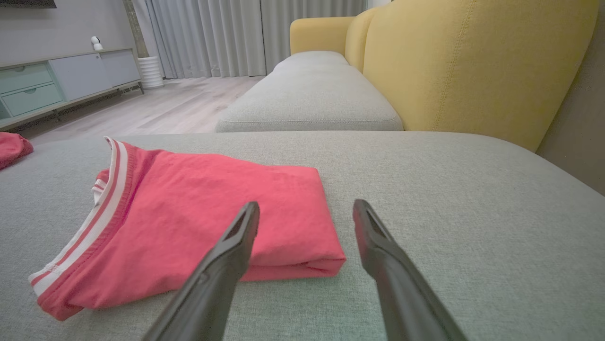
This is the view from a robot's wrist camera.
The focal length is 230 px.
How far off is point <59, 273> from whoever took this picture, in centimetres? ~15.9cm
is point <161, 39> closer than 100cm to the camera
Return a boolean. false
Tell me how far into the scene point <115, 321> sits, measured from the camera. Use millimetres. ~164mm
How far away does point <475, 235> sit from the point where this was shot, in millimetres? ~213mm
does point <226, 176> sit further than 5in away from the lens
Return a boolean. true
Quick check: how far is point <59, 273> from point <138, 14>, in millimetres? ~4100mm
